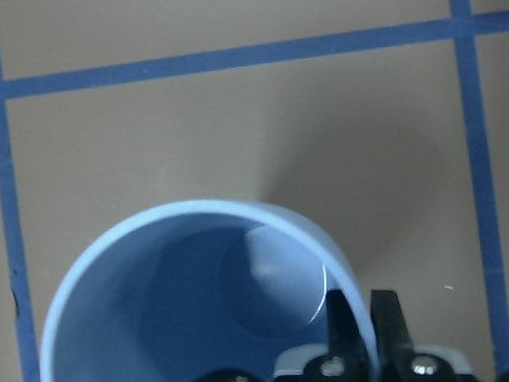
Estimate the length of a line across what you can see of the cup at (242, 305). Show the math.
True size ≈ 8.4 cm
Opposite edges: (43, 342), (357, 285)
Apparent size = √((357 − 43)² + (342 − 285)²) = 319 px
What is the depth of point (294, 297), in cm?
24.1
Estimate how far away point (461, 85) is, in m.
0.264
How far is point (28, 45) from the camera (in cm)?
28.7
